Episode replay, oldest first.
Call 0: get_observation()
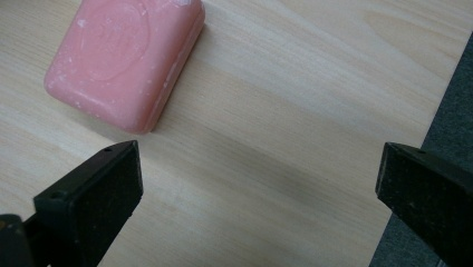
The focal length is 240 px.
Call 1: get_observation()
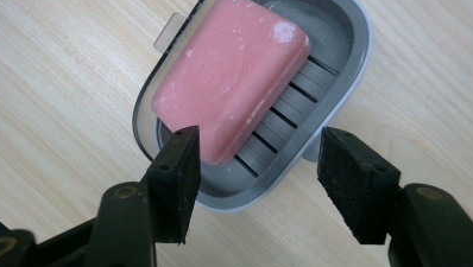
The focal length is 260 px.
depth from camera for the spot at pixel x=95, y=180 19.9 cm
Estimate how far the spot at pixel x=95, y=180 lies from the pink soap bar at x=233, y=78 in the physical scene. 13.9 cm
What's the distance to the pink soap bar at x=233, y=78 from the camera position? 13.8 cm
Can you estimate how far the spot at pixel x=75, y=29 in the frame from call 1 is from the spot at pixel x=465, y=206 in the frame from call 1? 30.0 cm
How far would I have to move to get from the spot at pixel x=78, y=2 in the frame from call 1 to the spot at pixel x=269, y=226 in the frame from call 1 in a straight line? 21.0 cm
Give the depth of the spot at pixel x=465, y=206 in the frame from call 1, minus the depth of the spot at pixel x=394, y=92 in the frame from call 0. 4.5 cm
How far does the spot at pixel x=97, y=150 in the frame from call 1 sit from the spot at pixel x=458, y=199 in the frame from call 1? 26.2 cm
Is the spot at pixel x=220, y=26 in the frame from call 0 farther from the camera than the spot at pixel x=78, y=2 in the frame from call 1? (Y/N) N
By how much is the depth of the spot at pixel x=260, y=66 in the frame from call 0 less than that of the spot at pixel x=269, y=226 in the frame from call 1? 5.5 cm
